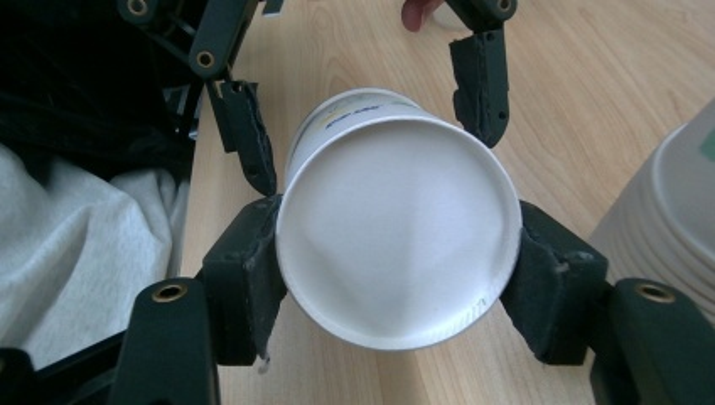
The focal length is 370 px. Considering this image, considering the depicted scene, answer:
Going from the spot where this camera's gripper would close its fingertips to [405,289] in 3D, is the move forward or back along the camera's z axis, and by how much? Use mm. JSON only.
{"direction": "back", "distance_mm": 29}

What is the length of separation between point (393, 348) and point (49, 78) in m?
0.317

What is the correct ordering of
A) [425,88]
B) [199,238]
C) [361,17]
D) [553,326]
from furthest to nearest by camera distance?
[361,17], [425,88], [199,238], [553,326]

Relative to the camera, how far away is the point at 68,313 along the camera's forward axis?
199 millimetres

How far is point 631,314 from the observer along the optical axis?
0.060 meters

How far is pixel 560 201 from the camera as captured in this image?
22.2cm

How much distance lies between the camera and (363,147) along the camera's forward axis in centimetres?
7.6

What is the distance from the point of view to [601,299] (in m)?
0.070

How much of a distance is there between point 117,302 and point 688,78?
0.405m

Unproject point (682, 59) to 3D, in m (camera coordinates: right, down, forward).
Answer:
(0.239, -0.104, 0.268)

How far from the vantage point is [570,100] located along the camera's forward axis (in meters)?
0.265

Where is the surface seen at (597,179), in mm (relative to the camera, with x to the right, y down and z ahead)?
(149, -14, 226)

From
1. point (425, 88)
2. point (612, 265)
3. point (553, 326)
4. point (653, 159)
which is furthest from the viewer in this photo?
point (425, 88)

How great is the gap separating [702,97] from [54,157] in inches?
18.15

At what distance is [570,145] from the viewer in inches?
9.56

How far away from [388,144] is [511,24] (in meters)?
0.319

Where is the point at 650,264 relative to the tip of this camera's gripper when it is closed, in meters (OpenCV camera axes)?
(0.088, 0.014, 0.007)

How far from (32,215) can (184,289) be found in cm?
23.2

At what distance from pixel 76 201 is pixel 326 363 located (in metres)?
0.206

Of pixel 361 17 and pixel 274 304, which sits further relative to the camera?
pixel 361 17

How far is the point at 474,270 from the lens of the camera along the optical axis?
0.084 metres

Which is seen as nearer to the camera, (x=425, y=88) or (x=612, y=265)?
(x=612, y=265)

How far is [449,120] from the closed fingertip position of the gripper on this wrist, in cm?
18.5

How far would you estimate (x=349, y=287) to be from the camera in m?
0.083

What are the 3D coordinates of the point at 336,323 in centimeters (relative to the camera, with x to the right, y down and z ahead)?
(-0.5, 2.8, 8.4)

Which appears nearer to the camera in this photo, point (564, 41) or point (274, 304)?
point (274, 304)

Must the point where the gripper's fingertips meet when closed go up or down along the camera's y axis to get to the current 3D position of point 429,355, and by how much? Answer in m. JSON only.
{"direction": "down", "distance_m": 0.072}
